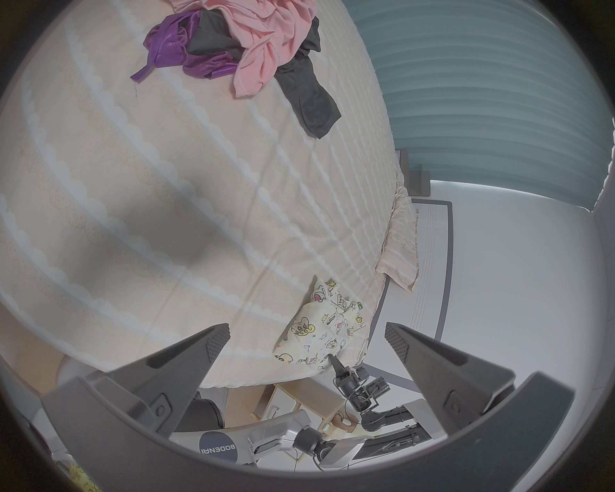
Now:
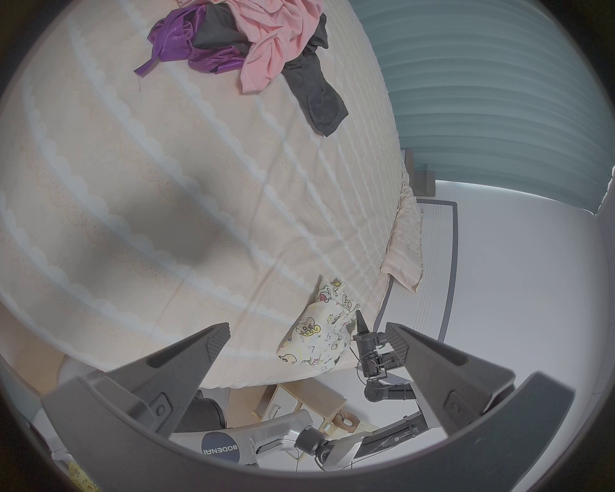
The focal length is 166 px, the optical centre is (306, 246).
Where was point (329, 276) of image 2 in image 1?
[323, 276]
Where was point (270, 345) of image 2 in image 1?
[266, 344]
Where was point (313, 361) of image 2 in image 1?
[309, 360]
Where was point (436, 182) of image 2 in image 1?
[431, 182]
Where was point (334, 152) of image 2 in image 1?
[327, 154]
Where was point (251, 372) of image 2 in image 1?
[248, 371]
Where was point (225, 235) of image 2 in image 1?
[220, 236]
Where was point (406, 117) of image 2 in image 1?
[401, 118]
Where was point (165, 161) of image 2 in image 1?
[161, 165]
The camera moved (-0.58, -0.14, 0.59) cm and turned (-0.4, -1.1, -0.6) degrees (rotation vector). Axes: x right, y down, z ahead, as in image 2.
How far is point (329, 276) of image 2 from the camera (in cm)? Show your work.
Same point in image 1: (323, 276)
Lens distortion: small
With the camera's turn undone = (323, 276) rotated by (0.4, 1.1, 0.6) degrees = (326, 275)
Disparity in x = 326 - 329 = -3 px, too small to triangulate
Estimated depth ~ 40.4 cm
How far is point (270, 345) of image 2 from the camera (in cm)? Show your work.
Same point in image 1: (266, 344)
Lens distortion: too large to triangulate
Estimated depth ~ 27.7 cm
